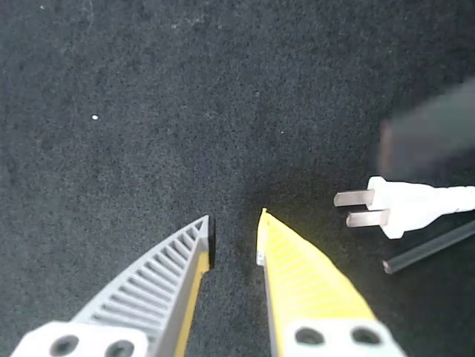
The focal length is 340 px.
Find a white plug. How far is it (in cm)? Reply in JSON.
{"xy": [401, 207], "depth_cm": 12.6}
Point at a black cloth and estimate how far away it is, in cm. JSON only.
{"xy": [234, 108], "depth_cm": 13.8}
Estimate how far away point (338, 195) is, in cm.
13.7
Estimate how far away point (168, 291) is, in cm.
8.8
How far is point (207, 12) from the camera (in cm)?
13.6
